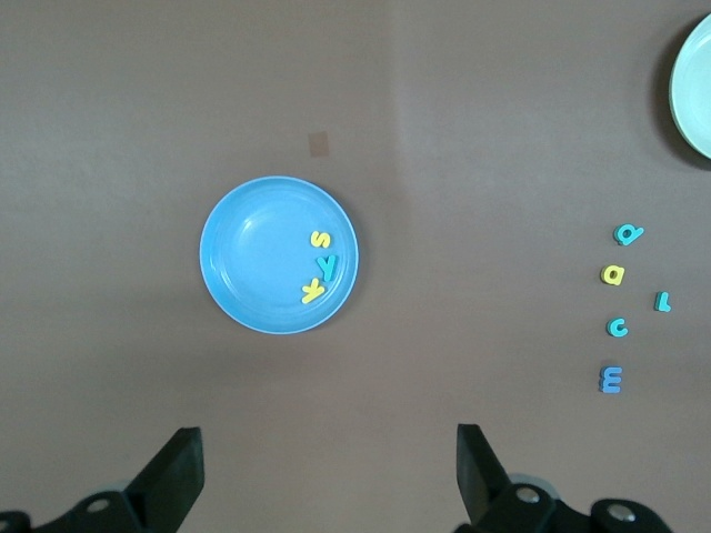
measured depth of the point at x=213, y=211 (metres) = 0.53
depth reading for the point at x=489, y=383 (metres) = 0.59
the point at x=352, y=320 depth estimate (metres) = 0.57
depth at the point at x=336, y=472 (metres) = 0.60
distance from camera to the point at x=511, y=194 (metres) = 0.55
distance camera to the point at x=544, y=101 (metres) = 0.54
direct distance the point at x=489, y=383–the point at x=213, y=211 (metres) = 0.43
